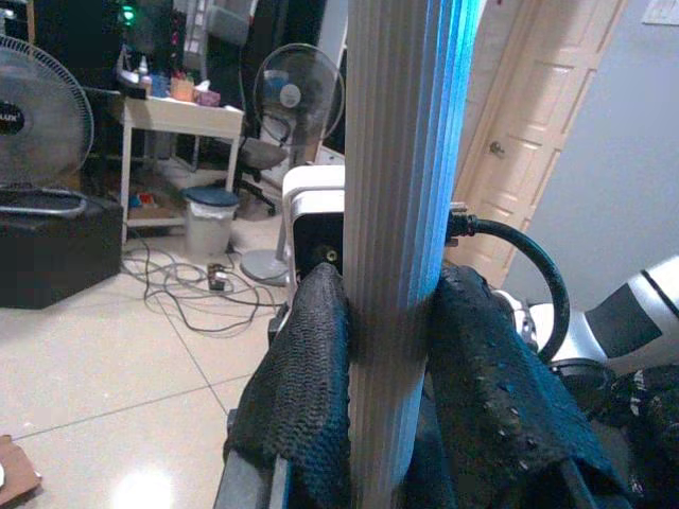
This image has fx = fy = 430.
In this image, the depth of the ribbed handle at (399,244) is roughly 79 mm.
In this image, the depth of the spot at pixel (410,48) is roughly 65 mm.
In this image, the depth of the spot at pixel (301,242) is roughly 157 mm.
